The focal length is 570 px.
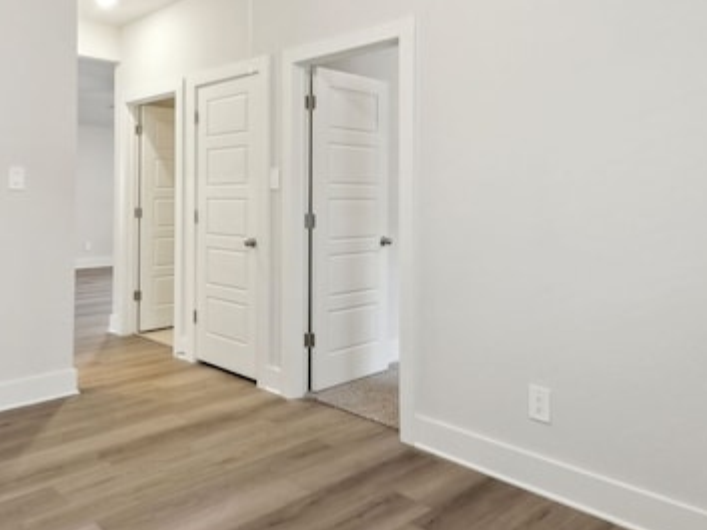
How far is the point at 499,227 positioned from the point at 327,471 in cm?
131

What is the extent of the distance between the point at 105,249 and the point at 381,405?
793cm

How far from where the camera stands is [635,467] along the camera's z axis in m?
2.36

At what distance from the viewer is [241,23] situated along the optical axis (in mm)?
3573

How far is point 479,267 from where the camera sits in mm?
2702

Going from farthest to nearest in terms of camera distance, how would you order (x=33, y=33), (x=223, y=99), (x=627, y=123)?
(x=223, y=99)
(x=33, y=33)
(x=627, y=123)

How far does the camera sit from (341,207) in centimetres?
367

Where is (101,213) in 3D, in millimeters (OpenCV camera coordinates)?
(-4614, -944, 9681)

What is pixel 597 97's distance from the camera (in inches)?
92.0

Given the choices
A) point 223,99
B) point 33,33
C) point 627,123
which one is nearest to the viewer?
point 627,123

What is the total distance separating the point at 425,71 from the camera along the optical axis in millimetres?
2791

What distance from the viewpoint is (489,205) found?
2.65 m

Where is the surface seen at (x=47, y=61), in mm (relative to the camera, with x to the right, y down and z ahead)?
(-1828, -1219, 3060)

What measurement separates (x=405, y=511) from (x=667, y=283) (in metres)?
1.27

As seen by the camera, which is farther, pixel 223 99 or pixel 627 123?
pixel 223 99

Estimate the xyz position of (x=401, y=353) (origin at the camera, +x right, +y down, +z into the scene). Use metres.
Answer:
(0.21, 0.43, 2.96)

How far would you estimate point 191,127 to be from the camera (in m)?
3.96

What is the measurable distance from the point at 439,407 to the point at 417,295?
21.2 inches

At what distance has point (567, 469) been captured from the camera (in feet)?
8.21

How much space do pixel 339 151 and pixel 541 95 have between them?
1437mm

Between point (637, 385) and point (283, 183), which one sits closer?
point (637, 385)

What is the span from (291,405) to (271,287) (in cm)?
72

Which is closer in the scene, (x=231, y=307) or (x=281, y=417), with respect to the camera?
(x=281, y=417)
